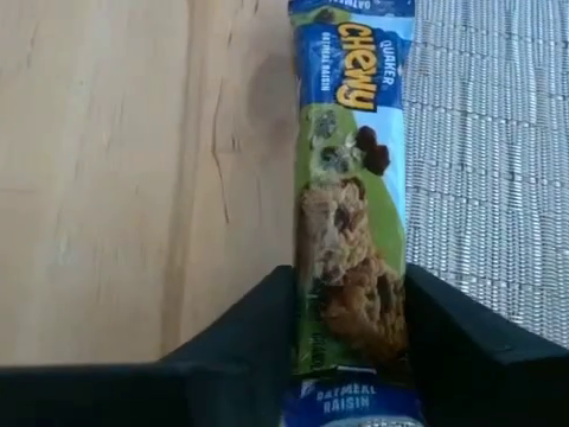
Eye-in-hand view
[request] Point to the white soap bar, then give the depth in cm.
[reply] no white soap bar in this image
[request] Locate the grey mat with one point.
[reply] (538, 166)
